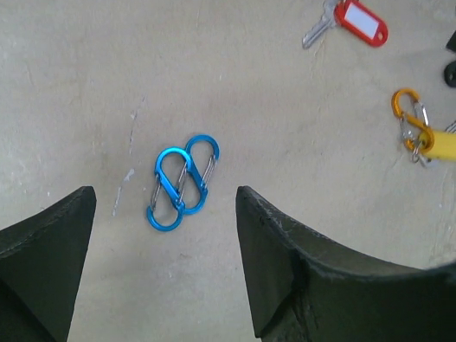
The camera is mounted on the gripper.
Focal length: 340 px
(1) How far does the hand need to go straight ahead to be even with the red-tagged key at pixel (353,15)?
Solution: Approx. 15.1 centimeters.
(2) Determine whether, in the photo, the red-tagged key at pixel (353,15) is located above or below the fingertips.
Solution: Above.
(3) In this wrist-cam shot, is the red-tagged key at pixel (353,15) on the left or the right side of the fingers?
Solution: Right.
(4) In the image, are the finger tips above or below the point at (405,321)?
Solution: Above.
